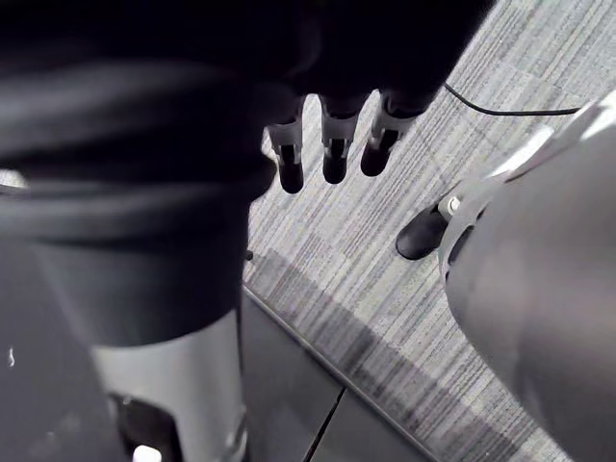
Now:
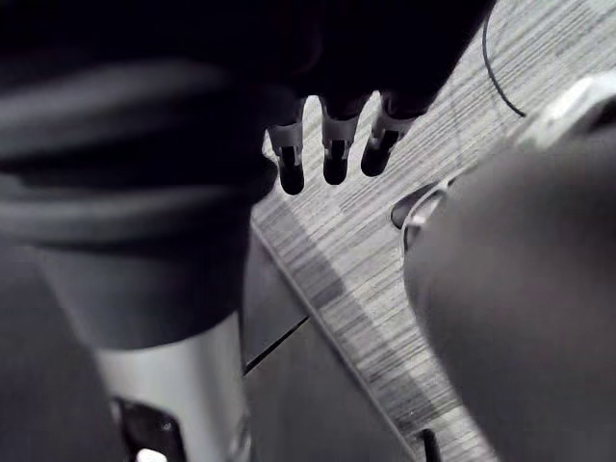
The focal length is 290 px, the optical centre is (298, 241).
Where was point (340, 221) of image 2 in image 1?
[349, 268]
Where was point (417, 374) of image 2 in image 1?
[479, 408]
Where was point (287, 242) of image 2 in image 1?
[302, 303]
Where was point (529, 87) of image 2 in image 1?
[486, 95]
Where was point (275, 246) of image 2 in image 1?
[292, 312]
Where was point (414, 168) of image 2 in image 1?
[402, 199]
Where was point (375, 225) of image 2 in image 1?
[384, 262]
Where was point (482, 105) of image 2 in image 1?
[447, 124]
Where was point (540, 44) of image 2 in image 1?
[482, 55]
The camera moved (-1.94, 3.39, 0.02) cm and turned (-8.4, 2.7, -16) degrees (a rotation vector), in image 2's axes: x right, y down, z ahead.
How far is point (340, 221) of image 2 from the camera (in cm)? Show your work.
In image 1: (349, 268)
Lens distortion: small
Corrected for the turn = (349, 268) rotated by (8.4, -2.7, 16) degrees = (331, 237)
Shift in y = 237 - 221 = 16 px
Pixels from centre = 237 - 241 = -4 px
Depth = (focal length * move down - pixels from centre * move ahead) / shift = (290 * 3.39 - (-4) * 0.02) / 16 = (983.1 - (-0.08)) / 16 = 983.18 / 16 = 61.4 cm
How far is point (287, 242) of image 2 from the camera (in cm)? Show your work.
In image 1: (302, 303)
Lens distortion: small
Corrected for the turn = (302, 303) rotated by (8.4, -2.7, 16) degrees = (277, 257)
Shift in y = 257 - 242 = 15 px
Pixels from centre = 257 - 241 = 16 px
Depth = (focal length * move down - pixels from centre * move ahead) / shift = (290 * 3.39 - 16 * 0.02) / 15 = (983.1 - 0.32) / 15 = 982.78 / 15 = 65.5 cm
